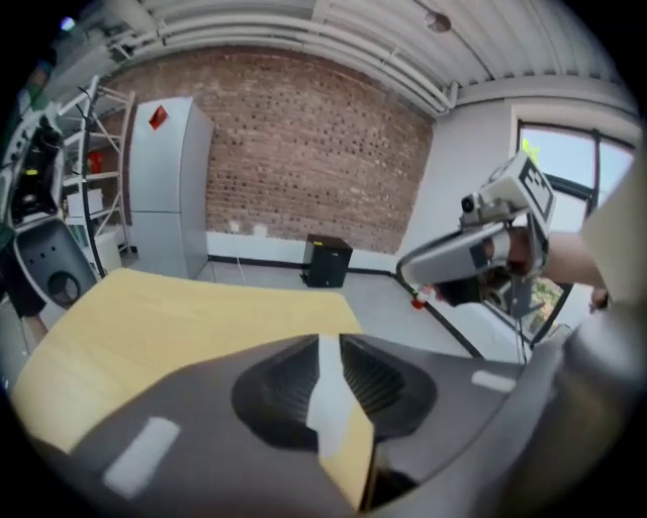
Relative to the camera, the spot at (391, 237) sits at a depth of 2.1 m.
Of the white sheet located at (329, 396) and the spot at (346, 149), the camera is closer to the white sheet located at (329, 396).
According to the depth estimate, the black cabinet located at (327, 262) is 1.5 m from the camera.
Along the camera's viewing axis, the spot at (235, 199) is 1.4 m out.
